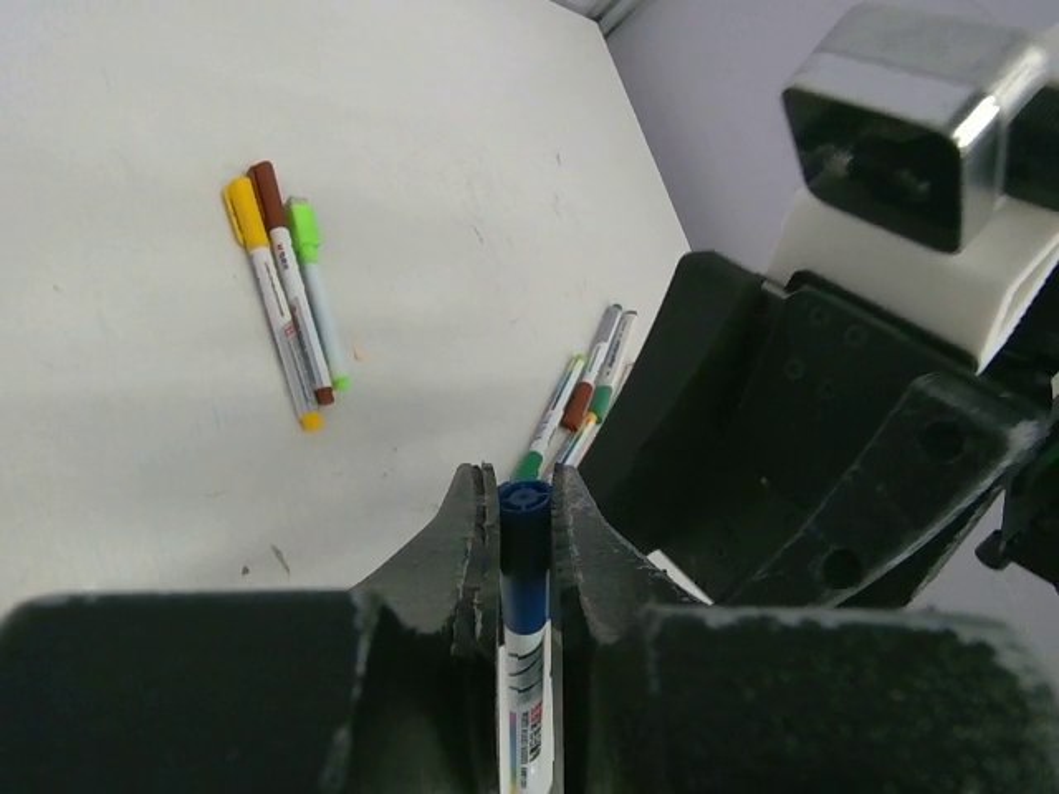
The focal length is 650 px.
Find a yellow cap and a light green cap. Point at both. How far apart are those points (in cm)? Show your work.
Yellow cap: at (240, 202), depth ~ 33.8 cm
Light green cap: at (300, 210), depth ~ 35.5 cm
Offset across the image ~ 2.5 cm
Depth offset = 35.5 - 33.8 = 1.7 cm
Total distance = sqrt(offset across the image**2 + depth offset**2) = sqrt(2.5**2 + 1.7**2) = 3.0 cm
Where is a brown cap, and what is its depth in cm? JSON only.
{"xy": [262, 174], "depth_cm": 35.0}
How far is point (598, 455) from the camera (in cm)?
17.5
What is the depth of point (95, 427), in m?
0.27
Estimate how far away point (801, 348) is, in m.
0.16
